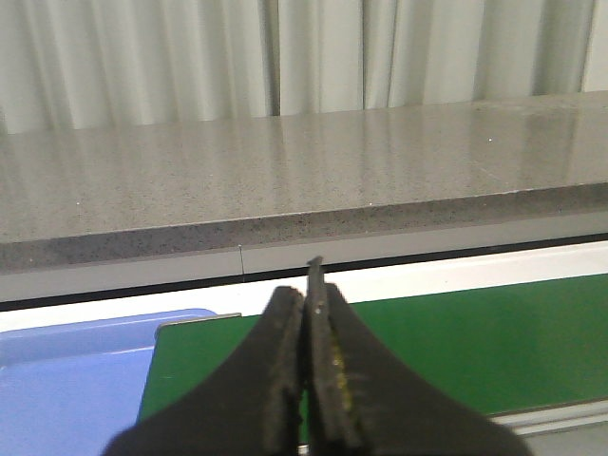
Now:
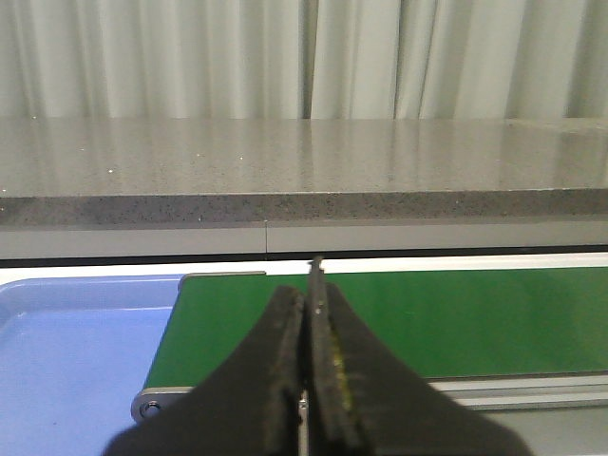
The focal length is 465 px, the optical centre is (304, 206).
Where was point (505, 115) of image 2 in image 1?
[473, 97]
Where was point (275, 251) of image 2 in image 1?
[252, 272]
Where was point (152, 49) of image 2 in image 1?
[111, 55]
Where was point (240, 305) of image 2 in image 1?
[217, 357]
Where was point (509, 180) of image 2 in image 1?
[476, 183]
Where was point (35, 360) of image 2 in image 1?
[20, 421]
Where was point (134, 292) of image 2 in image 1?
[112, 337]
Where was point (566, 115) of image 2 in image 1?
[533, 92]
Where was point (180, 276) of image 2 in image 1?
[157, 317]
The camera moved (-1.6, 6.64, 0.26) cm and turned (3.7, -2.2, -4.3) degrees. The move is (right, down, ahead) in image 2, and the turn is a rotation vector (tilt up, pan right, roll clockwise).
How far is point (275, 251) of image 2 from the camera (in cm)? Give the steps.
Match in image 1: (252, 272)
Lens distortion: small
Corrected for the turn = (252, 272) rotated by (-3.7, 2.2, 4.3) degrees = (264, 299)
Disparity in y = 299 - 251 = 48 px
Pixels from centre = 299 - 206 = 93 px
Depth = (focal length * move down - pixels from centre * move ahead) / disparity = (465 * 6.64 - 93 * 0.26) / 48 = (3087.6 - 24.18) / 48 = 3063.42 / 48 = 63.8 cm
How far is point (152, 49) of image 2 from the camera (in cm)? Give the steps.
Match in image 1: (111, 55)
Lens distortion: small
Corrected for the turn = (111, 55) rotated by (-3.7, 2.2, 4.3) degrees = (145, 77)
Disparity in y = 77 - 49 = 28 px
Pixels from centre = 77 - 206 = -129 px
Depth = (focal length * move down - pixels from centre * move ahead) / disparity = (465 * 6.64 - (-129) * 0.26) / 28 = (3087.6 - (-33.54)) / 28 = 3121.14 / 28 = 111.5 cm
